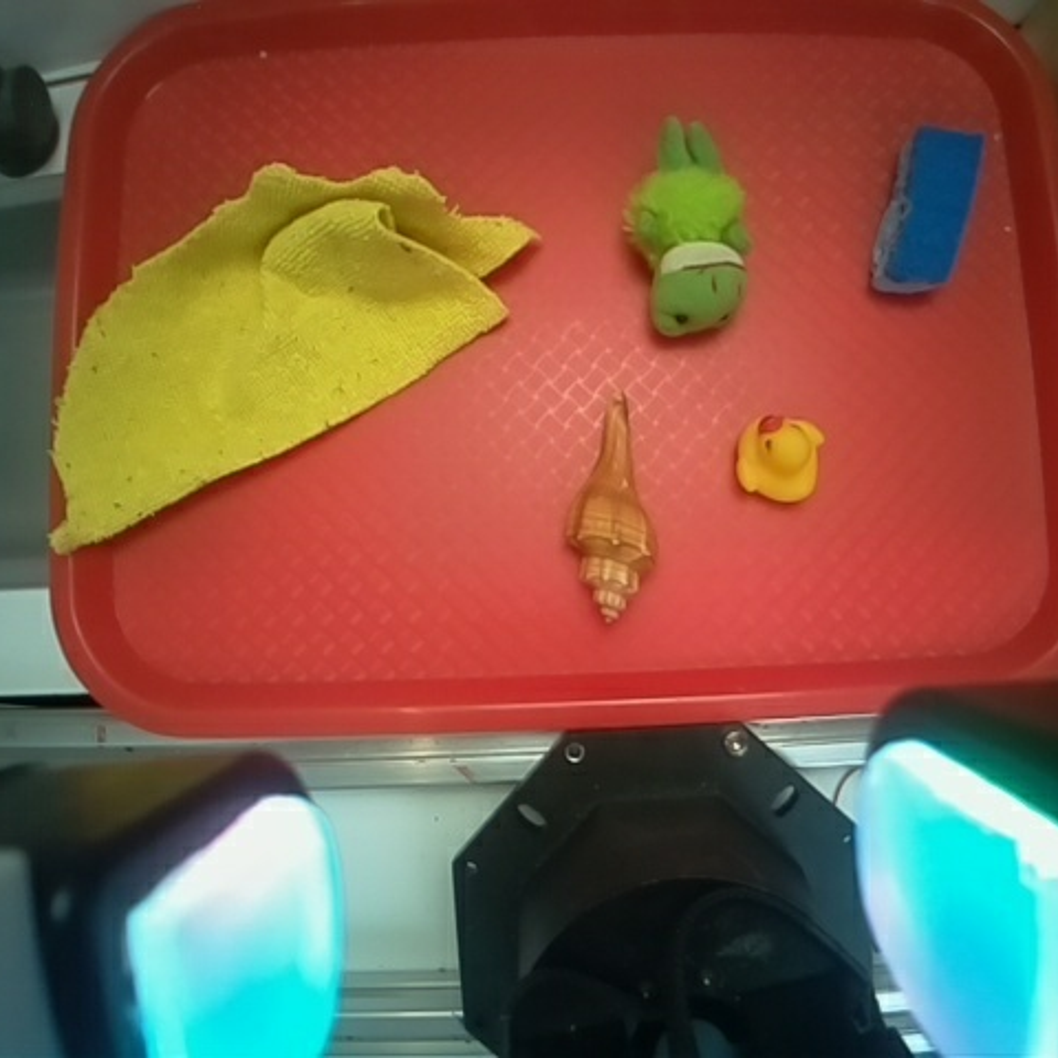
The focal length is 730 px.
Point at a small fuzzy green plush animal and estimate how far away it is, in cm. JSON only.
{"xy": [691, 228], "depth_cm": 26.0}
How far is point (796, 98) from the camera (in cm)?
29.9
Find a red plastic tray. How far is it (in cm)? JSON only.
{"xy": [378, 642], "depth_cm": 28.1}
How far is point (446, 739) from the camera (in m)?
0.28
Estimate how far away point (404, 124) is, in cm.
29.5
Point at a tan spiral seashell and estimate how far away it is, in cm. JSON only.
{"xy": [609, 525], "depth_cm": 26.0}
